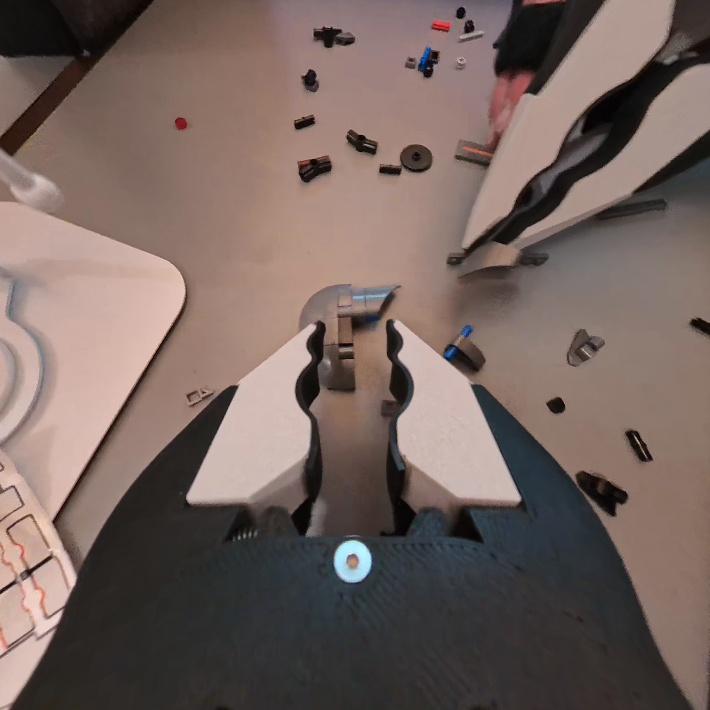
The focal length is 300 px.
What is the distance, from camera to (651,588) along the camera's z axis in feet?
0.489

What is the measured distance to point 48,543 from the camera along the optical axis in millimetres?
148

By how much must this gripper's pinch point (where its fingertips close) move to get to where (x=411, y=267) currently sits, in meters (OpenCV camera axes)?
(0.037, -0.043, 0.046)

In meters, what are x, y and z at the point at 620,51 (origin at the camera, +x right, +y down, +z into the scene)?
(0.093, -0.106, 0.104)

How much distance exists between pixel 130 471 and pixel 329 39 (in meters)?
0.352

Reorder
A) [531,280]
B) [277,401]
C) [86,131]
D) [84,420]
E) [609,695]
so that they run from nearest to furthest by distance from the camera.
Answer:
[609,695] < [277,401] < [84,420] < [531,280] < [86,131]

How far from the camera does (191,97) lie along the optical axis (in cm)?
23.6

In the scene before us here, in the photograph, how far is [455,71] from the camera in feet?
0.808

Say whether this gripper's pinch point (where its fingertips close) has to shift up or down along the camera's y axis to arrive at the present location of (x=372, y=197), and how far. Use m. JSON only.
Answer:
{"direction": "up", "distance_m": 0.097}

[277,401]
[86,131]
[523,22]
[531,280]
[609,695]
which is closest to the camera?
[609,695]

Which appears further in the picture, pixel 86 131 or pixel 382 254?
pixel 86 131

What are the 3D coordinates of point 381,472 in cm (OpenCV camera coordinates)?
(1.5, 6.5, 16.3)

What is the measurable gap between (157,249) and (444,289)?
0.192 m

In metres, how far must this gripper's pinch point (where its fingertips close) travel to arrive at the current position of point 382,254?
0.073

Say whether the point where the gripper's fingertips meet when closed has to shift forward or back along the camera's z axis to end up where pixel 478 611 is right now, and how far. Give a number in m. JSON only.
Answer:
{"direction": "back", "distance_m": 0.108}

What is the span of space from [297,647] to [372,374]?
14.1 centimetres

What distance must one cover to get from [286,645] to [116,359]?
19.1 cm

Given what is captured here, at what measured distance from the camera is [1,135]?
22.3cm

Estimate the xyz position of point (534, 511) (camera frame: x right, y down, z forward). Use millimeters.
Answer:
(36, 32, 60)

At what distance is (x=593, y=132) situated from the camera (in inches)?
5.72

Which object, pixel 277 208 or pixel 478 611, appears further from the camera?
pixel 277 208

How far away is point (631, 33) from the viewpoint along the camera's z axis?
0.333 feet

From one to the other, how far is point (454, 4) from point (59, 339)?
0.416 meters

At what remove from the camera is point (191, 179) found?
8.44 inches

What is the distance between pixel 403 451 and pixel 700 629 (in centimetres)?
20.4

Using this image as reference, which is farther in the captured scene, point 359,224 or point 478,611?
point 359,224

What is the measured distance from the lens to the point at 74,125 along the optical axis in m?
0.226
